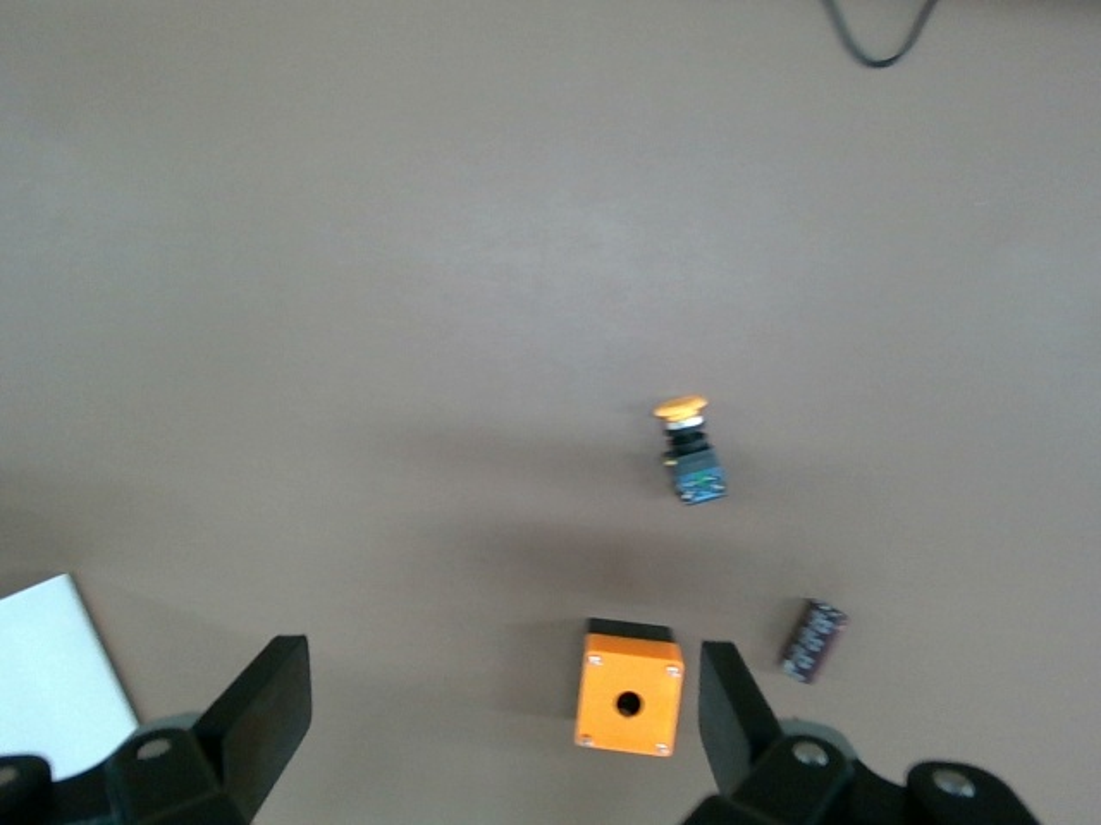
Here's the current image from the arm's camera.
Tell me how wide the orange box at [632, 666] is. Answer: Approximately 2.9 inches
